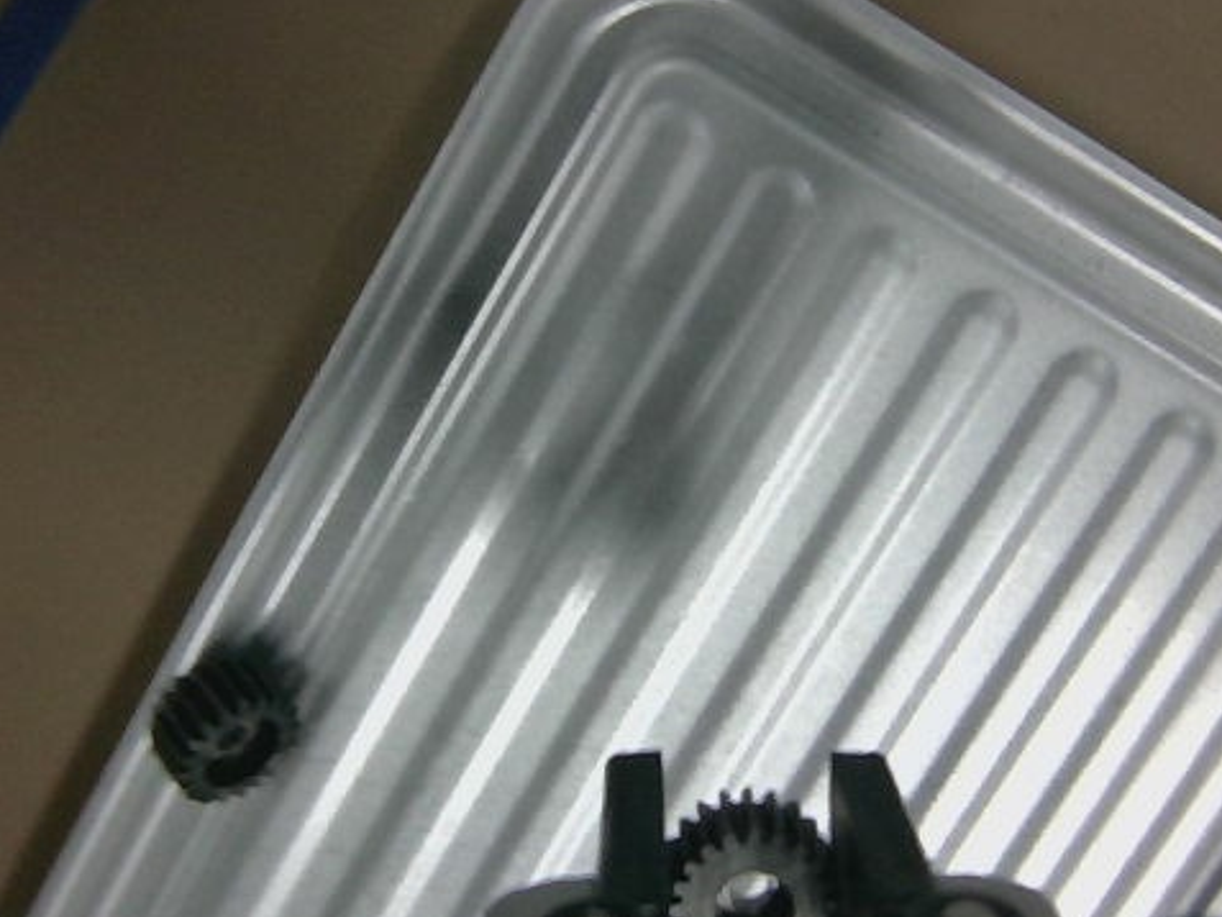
From the camera's view, to reach the ribbed silver metal tray seen at column 782, row 403, which way must the small black toothed bearing gear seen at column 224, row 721 travel horizontally?
Right

quick one: in the image, would the small black toothed bearing gear go down or up to get to the ribbed silver metal tray seen at column 782, row 403?
Up

So the gripper opens to 0.6 inches. Is the small black toothed bearing gear too wide for it?
Yes

